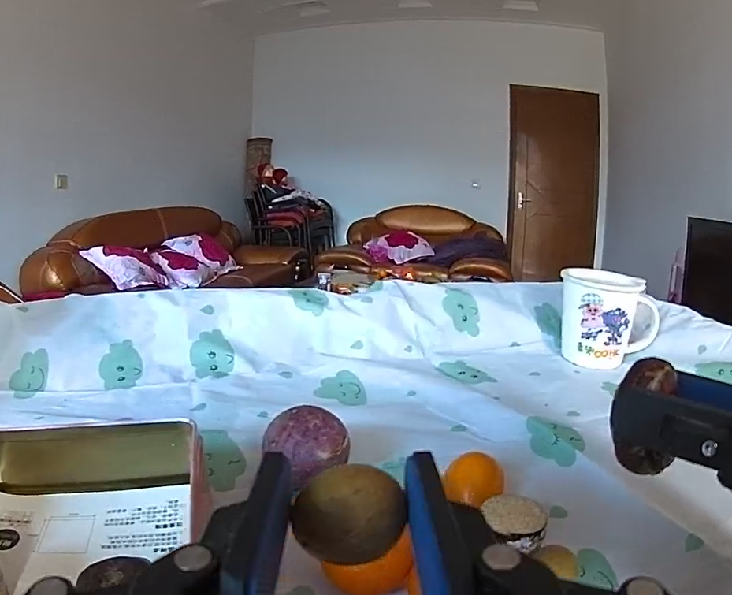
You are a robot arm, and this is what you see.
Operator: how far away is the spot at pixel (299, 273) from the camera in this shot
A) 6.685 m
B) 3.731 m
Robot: B) 3.731 m
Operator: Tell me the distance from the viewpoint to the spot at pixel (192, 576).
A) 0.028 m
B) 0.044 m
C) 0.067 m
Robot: C) 0.067 m
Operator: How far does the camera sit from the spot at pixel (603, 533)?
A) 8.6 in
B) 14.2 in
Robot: A) 8.6 in
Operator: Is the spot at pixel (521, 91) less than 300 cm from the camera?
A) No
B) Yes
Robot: A) No
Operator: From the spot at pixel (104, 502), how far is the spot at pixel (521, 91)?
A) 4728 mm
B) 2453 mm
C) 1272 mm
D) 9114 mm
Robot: A) 4728 mm
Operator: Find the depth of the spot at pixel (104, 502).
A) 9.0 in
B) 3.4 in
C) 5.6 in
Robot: A) 9.0 in
